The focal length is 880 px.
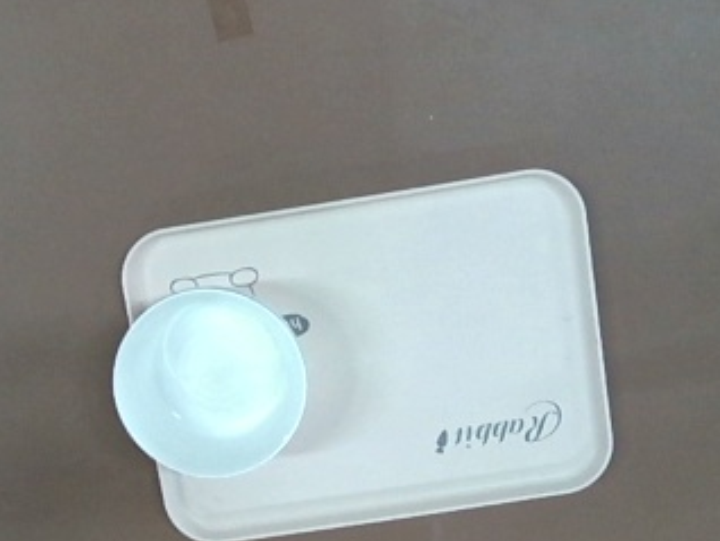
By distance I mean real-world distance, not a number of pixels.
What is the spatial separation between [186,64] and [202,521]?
31.0cm

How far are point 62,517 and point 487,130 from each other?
15.43 inches

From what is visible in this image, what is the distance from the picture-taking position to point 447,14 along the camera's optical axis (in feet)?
1.863

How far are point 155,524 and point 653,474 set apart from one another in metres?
0.344

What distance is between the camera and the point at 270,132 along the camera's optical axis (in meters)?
0.571

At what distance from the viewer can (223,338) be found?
568mm

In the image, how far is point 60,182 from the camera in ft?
1.858

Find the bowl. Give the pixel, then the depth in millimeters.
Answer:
(207, 383), 572 millimeters

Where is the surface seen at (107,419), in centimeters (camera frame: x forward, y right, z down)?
(58.8, -17.3, 10.3)

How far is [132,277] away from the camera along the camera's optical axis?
1.886 ft

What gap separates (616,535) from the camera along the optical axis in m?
0.618

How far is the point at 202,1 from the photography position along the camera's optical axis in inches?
21.95

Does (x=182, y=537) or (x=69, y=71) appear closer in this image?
(x=69, y=71)

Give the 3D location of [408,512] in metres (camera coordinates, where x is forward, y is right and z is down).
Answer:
(0.606, 0.032, 0.167)

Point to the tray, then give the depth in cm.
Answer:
(453, 315), 59.1 cm

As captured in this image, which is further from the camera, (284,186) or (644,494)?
(644,494)

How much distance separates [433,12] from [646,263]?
216mm

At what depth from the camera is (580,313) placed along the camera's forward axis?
596mm
